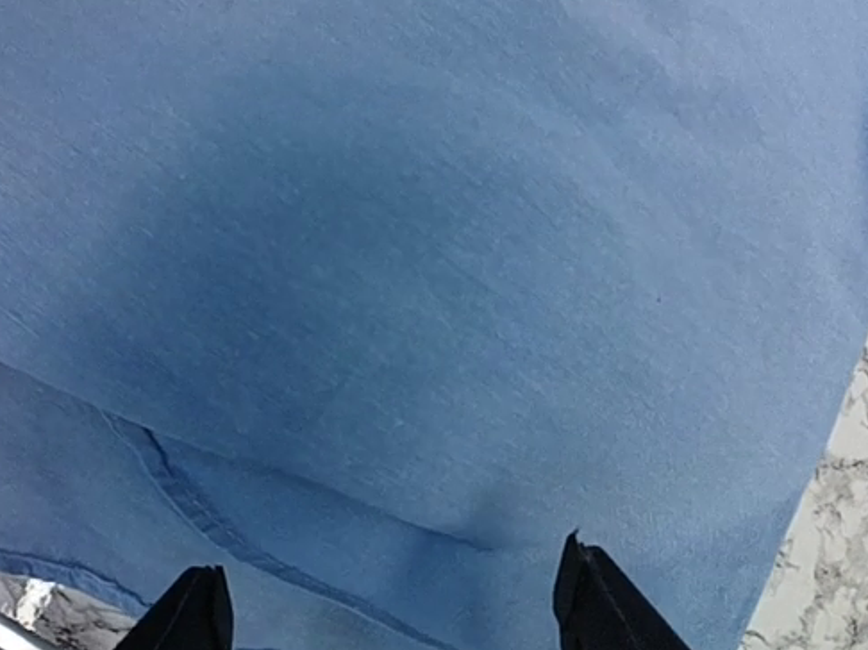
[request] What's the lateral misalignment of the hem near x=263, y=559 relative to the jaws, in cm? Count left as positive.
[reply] 2.7
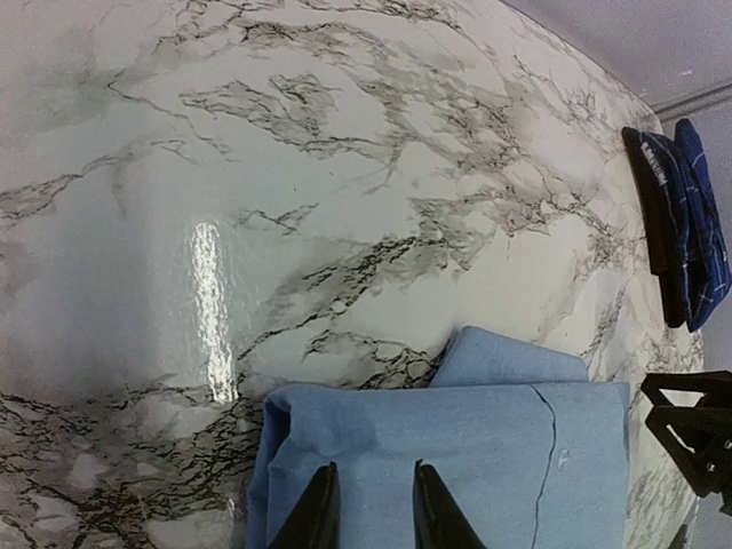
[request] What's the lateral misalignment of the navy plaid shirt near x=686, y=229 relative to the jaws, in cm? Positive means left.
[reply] -33.2
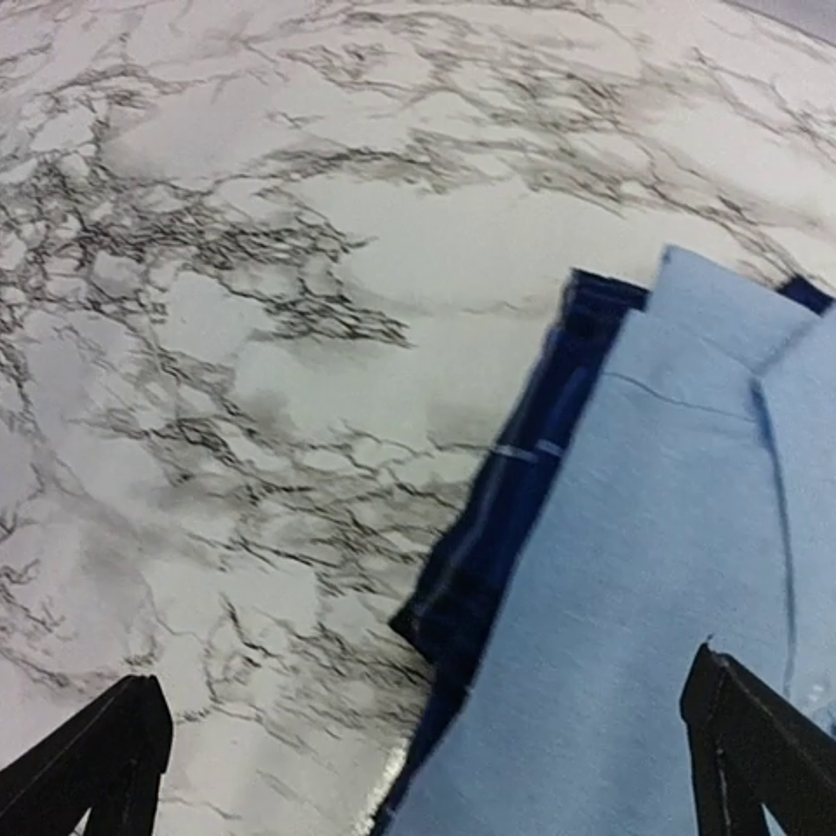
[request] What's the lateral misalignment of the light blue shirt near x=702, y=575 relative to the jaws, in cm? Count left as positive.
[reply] -7.4
